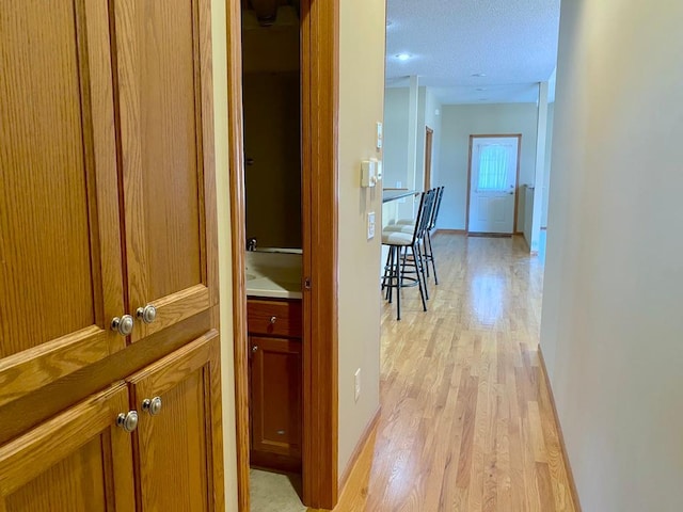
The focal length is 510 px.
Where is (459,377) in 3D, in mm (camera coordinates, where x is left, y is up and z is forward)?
(-753, -774, 3262)

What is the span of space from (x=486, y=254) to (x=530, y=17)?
4.03m

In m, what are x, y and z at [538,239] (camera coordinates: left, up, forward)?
(-3.08, 0.26, 8.00)

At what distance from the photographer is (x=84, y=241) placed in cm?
72

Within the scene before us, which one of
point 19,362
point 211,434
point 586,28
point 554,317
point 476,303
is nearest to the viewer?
point 19,362

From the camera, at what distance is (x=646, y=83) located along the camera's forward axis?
140 centimetres

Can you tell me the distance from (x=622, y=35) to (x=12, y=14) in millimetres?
1753

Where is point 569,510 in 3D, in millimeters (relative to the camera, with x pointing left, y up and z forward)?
(-874, -977, 1960)

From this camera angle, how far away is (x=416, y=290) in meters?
5.56

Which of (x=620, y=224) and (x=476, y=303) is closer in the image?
(x=620, y=224)

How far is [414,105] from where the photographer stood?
732 cm

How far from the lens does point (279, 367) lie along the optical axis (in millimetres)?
2086

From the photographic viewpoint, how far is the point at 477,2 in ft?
13.9

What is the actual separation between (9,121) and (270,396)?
5.56 feet

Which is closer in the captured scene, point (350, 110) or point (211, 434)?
point (211, 434)

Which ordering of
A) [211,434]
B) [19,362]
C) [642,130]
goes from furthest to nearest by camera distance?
[642,130] > [211,434] > [19,362]

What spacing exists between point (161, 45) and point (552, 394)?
2735 millimetres

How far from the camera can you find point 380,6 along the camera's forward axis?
2299mm

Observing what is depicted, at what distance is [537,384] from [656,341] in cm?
207

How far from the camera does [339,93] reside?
179cm

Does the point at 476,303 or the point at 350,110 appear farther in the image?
the point at 476,303

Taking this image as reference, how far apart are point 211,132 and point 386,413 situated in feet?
6.92

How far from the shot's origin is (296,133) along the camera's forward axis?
7.67 ft
